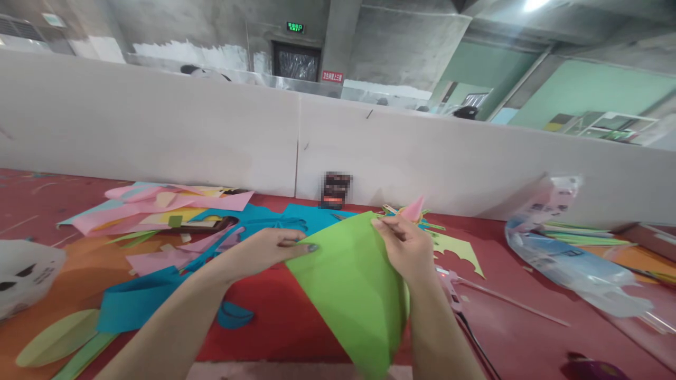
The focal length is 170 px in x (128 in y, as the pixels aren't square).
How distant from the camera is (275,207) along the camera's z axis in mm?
554

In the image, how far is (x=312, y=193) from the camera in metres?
0.580

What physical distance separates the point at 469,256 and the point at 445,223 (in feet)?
0.516

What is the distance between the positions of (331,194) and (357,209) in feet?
0.507

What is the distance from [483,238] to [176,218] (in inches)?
34.91

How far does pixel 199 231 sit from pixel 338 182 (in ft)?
1.352

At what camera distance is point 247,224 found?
44.4cm

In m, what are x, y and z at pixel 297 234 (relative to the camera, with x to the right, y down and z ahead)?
(-0.046, 0.083, 0.233)

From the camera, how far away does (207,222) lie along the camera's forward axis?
16.85 inches

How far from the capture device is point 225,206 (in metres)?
0.470

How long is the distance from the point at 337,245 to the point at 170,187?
0.605m

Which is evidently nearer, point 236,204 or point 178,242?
point 178,242

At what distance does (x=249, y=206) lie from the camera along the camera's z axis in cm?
51.5

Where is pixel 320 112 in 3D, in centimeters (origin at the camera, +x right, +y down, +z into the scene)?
(-2.5, -24.0, 39.2)

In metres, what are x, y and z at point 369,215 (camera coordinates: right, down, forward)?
(0.055, 0.049, 0.233)

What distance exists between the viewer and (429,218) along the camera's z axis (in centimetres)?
62.3

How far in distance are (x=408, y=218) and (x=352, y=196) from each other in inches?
7.78

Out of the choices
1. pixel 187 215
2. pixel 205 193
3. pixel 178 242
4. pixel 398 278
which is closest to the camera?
pixel 398 278

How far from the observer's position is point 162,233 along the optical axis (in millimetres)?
406

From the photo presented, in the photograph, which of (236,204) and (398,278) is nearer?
(398,278)

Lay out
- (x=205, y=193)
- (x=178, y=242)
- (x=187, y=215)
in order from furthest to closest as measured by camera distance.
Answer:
(x=205, y=193), (x=187, y=215), (x=178, y=242)

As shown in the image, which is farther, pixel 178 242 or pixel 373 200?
pixel 373 200

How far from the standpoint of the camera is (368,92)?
7.889 ft
